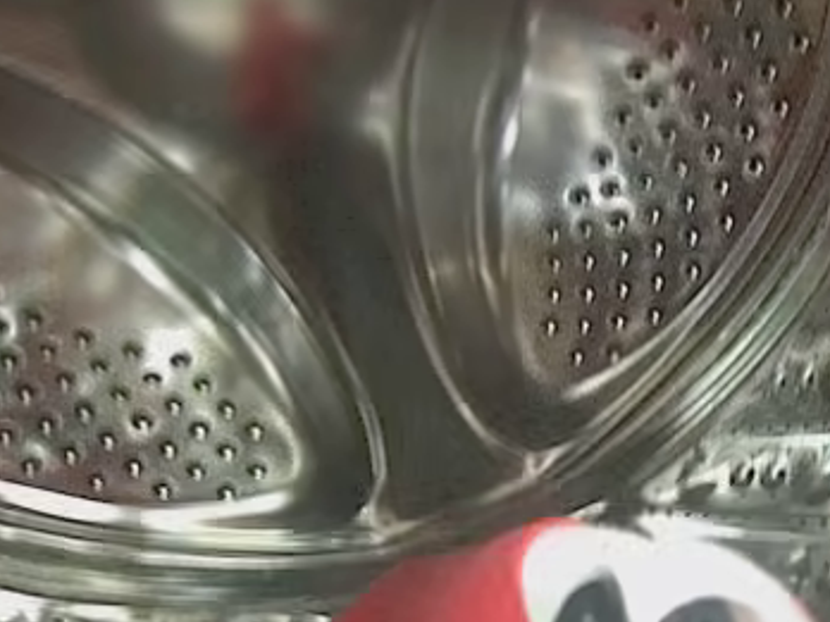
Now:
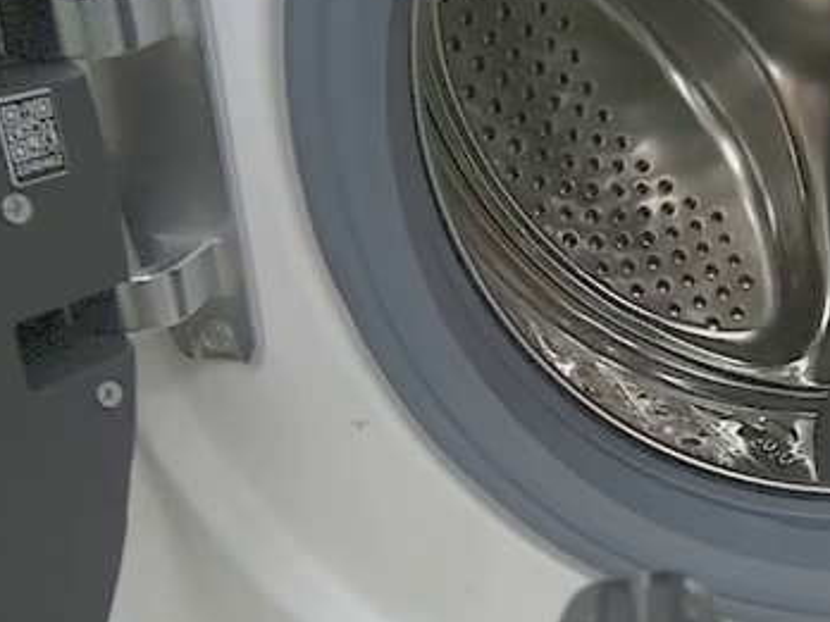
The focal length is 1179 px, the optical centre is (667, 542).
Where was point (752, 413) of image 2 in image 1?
[320, 606]
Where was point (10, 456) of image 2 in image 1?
out of view
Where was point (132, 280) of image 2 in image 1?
out of view
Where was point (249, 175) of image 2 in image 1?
out of view
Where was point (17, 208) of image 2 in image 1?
out of view
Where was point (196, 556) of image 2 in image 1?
out of view
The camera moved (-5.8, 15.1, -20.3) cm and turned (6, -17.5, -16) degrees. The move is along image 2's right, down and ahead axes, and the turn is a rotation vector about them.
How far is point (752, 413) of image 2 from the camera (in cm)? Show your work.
Match in image 1: (320, 606)
Lens distortion: small
With the camera's turn undone = (320, 606) rotated by (-6, 17.5, 16) degrees = (663, 679)
Disparity in y = 679 - 413 = 266 px
Pixels from centre = 679 - 542 = 137 px
Depth = (focal length * move down - pixels from centre * move ahead) / disparity = (1179 * 15.1 - 137 * (-20.3)) / 266 = (17802.9 - (-2781.1)) / 266 = 20584 / 266 = 77.4 cm
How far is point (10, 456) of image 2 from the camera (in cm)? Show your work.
Match in image 1: out of view, so can't triangulate
Depth by eye ≈ 30.6 cm
